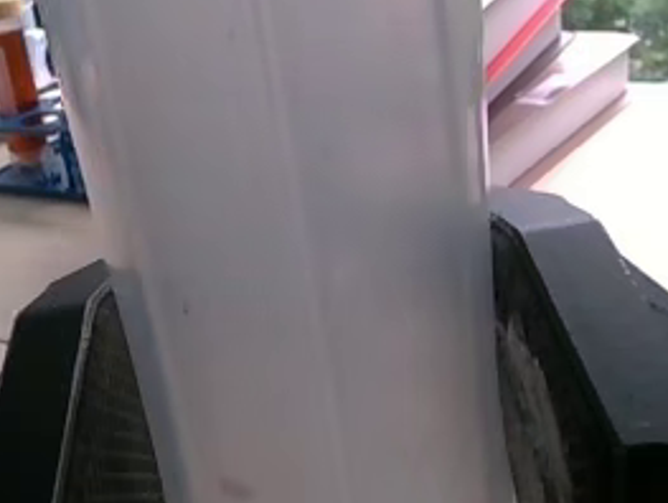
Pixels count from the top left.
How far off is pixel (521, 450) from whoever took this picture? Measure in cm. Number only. 8.5
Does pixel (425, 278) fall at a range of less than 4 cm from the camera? no
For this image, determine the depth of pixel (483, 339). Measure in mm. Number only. 87
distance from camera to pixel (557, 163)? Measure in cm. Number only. 53.9
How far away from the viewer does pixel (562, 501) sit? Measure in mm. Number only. 73
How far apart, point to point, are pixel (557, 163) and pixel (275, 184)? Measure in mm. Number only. 478
